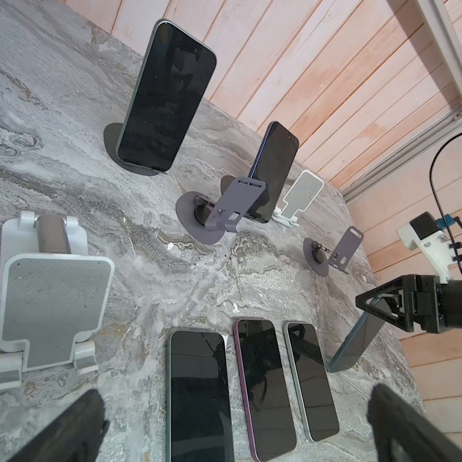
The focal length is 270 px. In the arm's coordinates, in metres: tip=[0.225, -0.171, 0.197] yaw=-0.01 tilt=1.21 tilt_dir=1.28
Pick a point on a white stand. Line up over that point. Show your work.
White stand: pixel (52, 287)
Where the gripper would land: (87, 441)
Offset right in the picture: about -0.063 m
Offset up in the picture: about 0.076 m
Picture right, in the arm's axes = (cos(yaw), sin(yaw)) = (cos(-0.01), sin(-0.01)) = (1.000, -0.010)
Picture up, in the arm's axes = (-sin(yaw), cos(yaw)) = (0.010, 1.000)
Move = offset right * picture right + offset up * picture up = -0.063 * (1.000, -0.010) + 0.076 * (0.010, 1.000) = (-0.062, 0.077) m
Goal = tip + move = (0.225, -0.171) + (-0.062, 0.077) = (0.163, -0.094) m
Length of the move = sqrt((-0.062)^2 + 0.077^2) = 0.099 m
Lined up to begin with (within 0.02 m)? 0.099 >= 0.02, so no
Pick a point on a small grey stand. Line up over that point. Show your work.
Small grey stand: pixel (234, 204)
Where the gripper would land: (87, 441)
Offset right in the picture: about 0.088 m
Offset up in the picture: about 0.240 m
Picture right, in the arm's axes = (cos(yaw), sin(yaw)) = (cos(-0.01), sin(-0.01)) = (1.000, -0.010)
Picture up, in the arm's axes = (-sin(yaw), cos(yaw)) = (0.010, 1.000)
Move = offset right * picture right + offset up * picture up = 0.088 * (1.000, -0.010) + 0.240 * (0.010, 1.000) = (0.090, 0.239) m
Goal = tip + move = (0.225, -0.171) + (0.090, 0.239) = (0.315, 0.068) m
Length of the move = sqrt(0.090^2 + 0.239^2) = 0.255 m
Lined up to begin with (within 0.02 m)? 0.255 >= 0.02, so no
